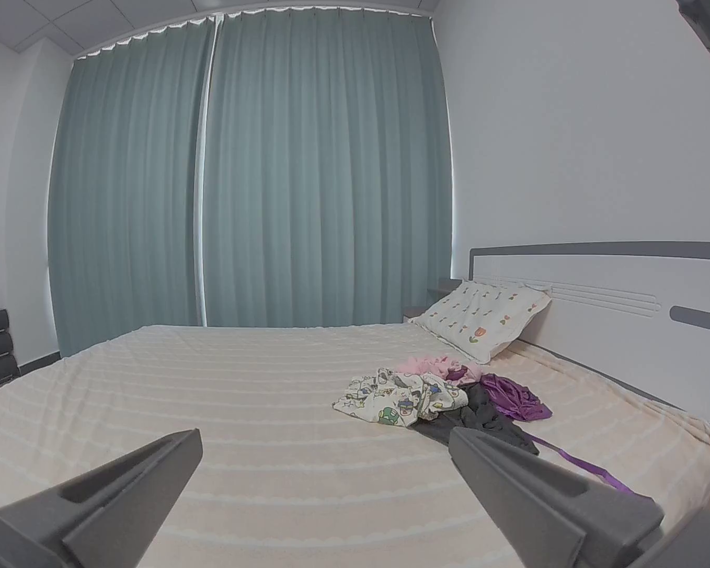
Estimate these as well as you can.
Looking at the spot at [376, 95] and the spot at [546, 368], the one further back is the spot at [376, 95].
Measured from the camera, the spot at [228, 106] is 164 cm away.
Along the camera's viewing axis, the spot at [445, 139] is 185 cm out.
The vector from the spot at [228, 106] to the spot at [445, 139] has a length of 159 cm.
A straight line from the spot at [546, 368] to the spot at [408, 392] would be 63 cm long.
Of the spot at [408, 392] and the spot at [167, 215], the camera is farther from the spot at [167, 215].
